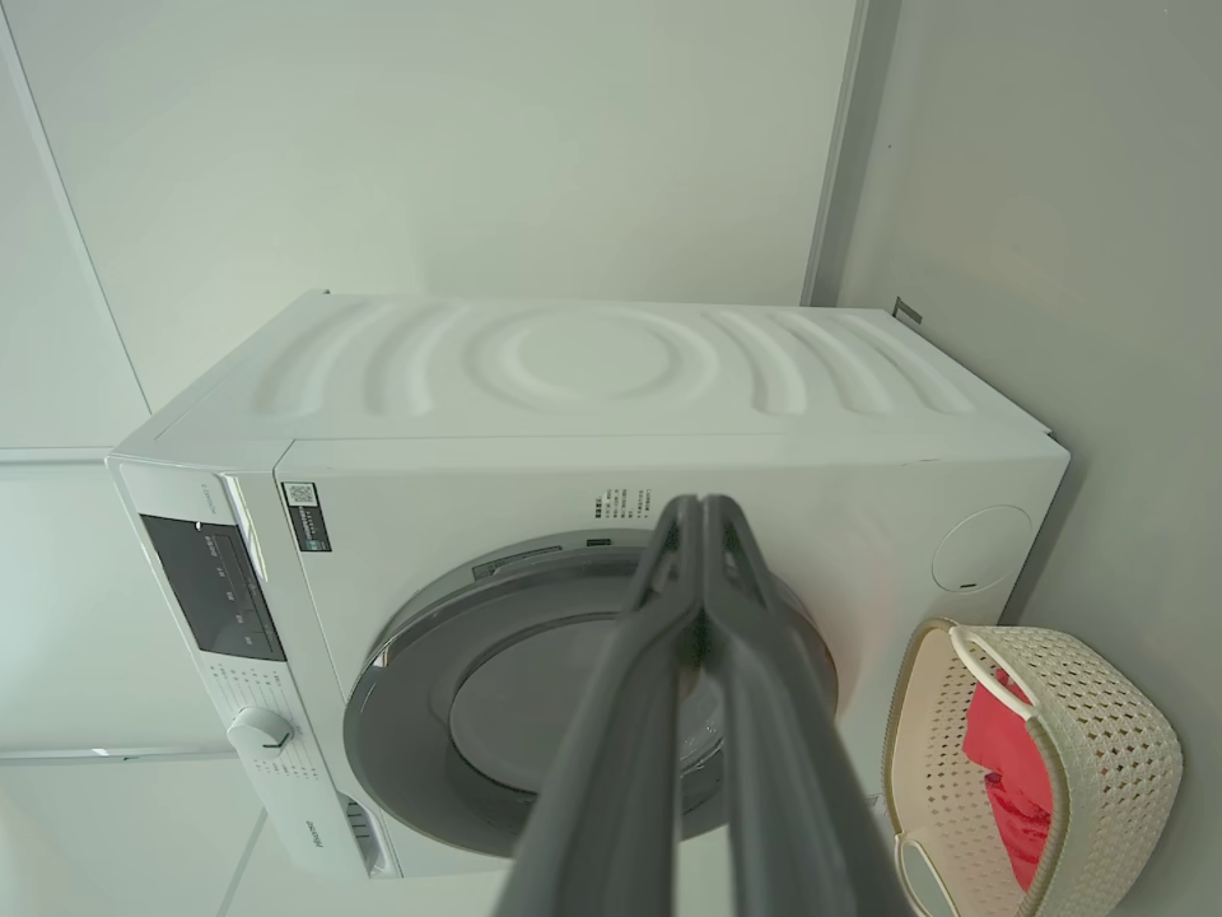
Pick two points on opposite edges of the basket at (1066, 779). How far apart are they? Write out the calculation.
Real span: about 25.7 cm
Edges: (885, 763), (1176, 789)
Span in the image = sqrt((1176 - 885)^2 + (789 - 763)^2) = 292 px
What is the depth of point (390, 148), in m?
0.833
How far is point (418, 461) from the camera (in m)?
0.483
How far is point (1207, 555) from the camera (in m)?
0.441
